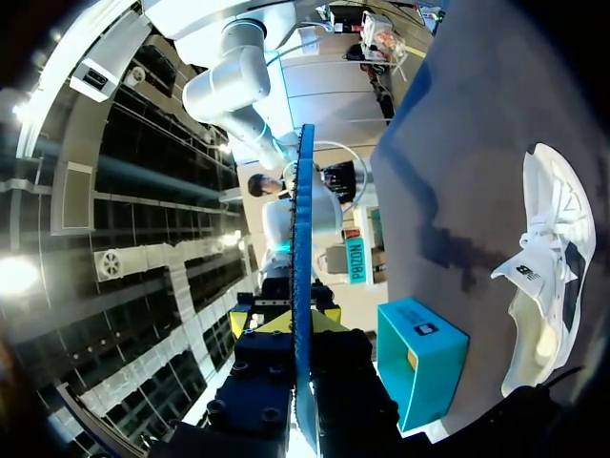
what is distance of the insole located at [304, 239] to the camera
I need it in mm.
approx. 81 mm
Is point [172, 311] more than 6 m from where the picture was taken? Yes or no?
no
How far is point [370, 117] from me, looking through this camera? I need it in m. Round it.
approx. 2.07 m
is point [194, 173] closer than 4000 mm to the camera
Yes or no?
no
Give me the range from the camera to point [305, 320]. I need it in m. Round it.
approx. 0.08 m
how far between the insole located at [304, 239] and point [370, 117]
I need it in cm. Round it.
approx. 257 cm
